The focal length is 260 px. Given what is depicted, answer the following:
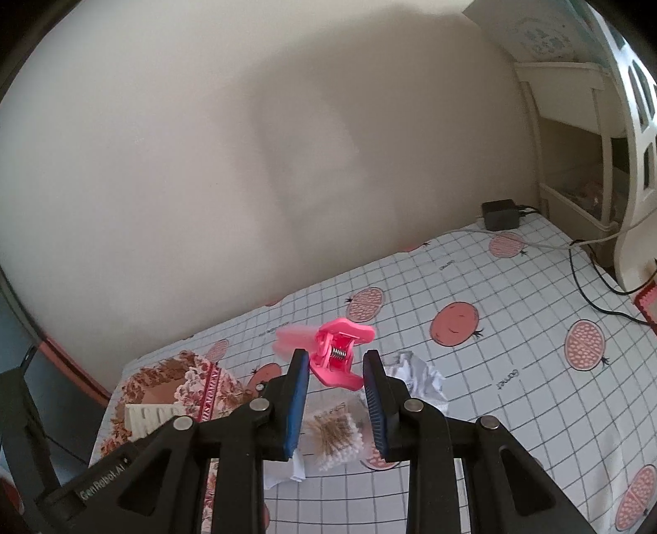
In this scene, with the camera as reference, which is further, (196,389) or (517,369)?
(196,389)

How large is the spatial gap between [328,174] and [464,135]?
11.71 inches

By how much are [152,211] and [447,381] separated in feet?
2.09

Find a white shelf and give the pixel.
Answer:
(578,133)

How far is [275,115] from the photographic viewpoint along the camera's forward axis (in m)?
0.40

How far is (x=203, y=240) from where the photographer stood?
51.8 cm

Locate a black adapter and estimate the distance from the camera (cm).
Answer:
[500,214], 37.0 cm

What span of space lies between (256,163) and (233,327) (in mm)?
348

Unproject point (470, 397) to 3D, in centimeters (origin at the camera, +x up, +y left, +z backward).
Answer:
(-13.6, -15.2, -21.5)

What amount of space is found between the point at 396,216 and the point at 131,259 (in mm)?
660

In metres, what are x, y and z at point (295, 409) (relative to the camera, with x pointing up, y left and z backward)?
(-0.048, 0.011, -0.076)

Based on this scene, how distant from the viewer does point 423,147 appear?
44.0cm

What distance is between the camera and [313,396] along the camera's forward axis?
12.12 inches

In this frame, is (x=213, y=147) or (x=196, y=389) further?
(x=213, y=147)

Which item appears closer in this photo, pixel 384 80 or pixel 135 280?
pixel 384 80

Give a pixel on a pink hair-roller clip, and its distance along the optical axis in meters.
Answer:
(335,353), 0.127 meters

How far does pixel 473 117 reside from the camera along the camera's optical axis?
1.306ft

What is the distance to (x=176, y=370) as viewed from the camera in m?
0.33

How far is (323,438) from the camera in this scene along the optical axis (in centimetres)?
22.4

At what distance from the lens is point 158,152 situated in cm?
41.0
